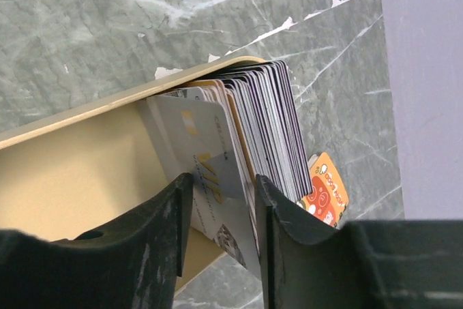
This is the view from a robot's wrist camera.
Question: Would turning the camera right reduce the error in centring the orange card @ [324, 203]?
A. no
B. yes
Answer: B.

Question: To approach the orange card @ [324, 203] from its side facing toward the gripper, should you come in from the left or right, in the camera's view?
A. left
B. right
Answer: A.

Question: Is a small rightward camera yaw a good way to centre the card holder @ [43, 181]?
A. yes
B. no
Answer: B.

